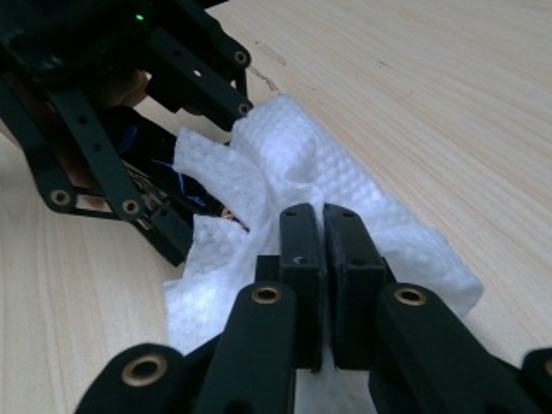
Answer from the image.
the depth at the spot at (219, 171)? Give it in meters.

0.131 meters or so.

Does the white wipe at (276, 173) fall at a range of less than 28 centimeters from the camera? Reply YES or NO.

YES

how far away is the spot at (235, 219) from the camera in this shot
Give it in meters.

Somewhere near 0.128 meters.

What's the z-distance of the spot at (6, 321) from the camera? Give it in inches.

That's 7.3 inches.

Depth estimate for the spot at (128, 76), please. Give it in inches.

Maybe 6.4 inches.

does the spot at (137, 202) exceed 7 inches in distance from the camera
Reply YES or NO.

NO

